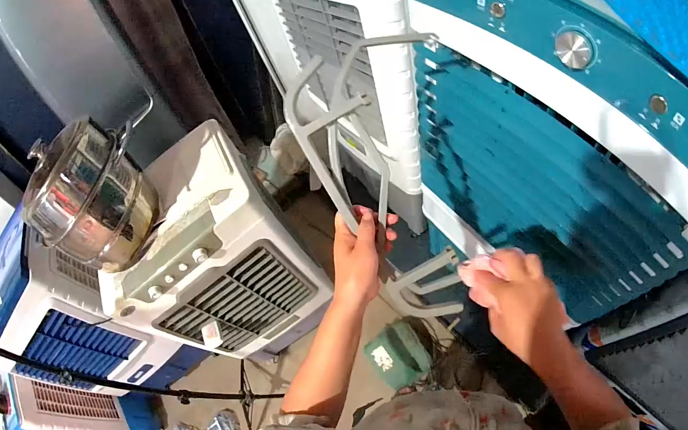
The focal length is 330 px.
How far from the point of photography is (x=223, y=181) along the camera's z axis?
2.227 feet

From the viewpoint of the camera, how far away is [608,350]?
0.56 metres

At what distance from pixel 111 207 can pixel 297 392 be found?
58.3cm

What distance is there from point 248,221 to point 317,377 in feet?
1.36

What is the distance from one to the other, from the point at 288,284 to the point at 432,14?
802 millimetres

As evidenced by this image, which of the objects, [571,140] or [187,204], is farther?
[187,204]

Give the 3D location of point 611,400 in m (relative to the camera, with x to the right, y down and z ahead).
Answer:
(0.287, 0.203, 0.229)

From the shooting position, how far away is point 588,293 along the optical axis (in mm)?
530

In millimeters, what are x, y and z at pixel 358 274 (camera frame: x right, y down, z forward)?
(15, 66, 364)

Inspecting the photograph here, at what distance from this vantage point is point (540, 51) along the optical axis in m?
0.30

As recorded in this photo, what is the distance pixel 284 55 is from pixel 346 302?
101.6 centimetres

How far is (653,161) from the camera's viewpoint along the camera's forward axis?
0.24 m

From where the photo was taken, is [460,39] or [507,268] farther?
[460,39]

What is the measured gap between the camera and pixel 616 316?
0.49m

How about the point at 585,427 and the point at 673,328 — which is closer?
the point at 585,427

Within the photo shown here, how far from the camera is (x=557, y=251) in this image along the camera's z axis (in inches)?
21.87

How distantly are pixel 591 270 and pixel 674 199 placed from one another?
0.29 metres

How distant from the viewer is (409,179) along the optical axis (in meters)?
1.02

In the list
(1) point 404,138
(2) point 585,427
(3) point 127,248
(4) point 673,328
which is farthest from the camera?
(1) point 404,138

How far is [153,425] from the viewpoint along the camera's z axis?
1.32 metres

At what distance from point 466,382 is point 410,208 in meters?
0.78

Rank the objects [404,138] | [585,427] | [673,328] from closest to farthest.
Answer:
[585,427]
[673,328]
[404,138]

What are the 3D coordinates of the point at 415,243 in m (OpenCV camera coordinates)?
(0.314, 0.126, 1.427)
